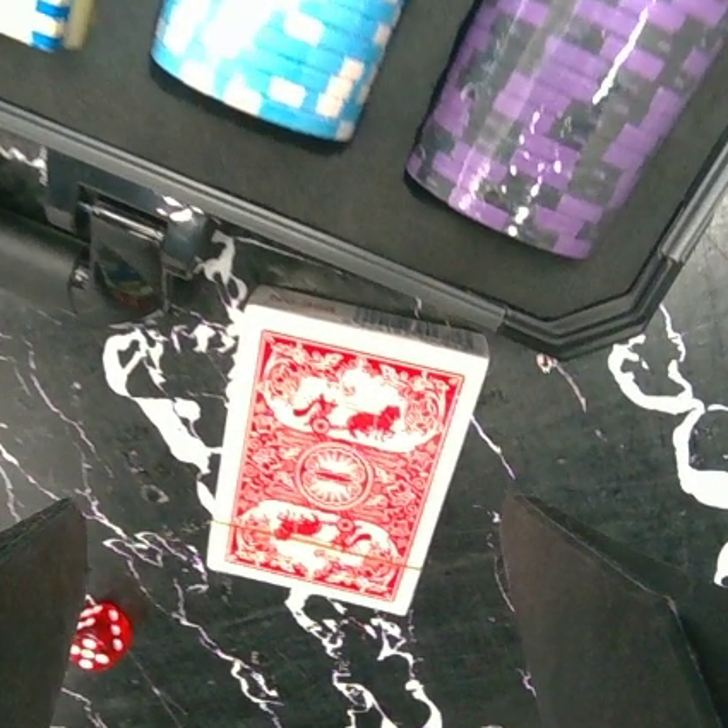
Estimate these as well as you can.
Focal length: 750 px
Q1. What width must the gripper clear to close on the red-backed card deck?
A1. Around 65 mm across.

Q2. What's the range from the camera to the red-backed card deck?
A2. 198 mm, roughly.

